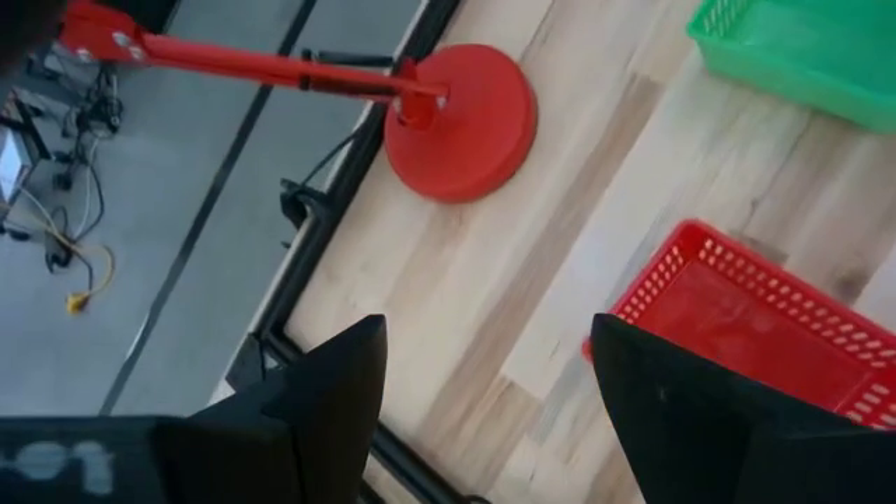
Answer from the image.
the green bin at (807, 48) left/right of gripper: right
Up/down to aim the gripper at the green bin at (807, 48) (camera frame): up
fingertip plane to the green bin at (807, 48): 257 millimeters
